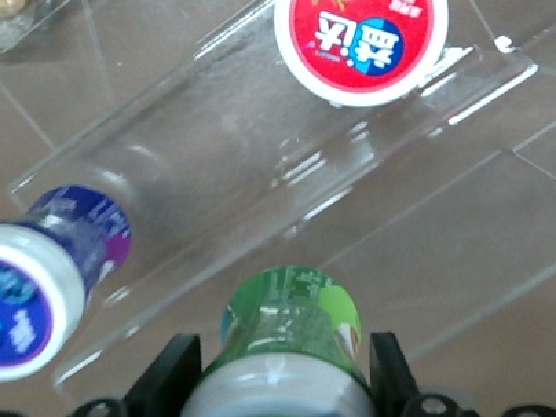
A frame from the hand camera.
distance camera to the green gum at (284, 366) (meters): 0.127
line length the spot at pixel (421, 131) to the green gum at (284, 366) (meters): 0.242
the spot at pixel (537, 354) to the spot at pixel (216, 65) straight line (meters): 0.301
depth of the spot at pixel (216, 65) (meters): 0.330
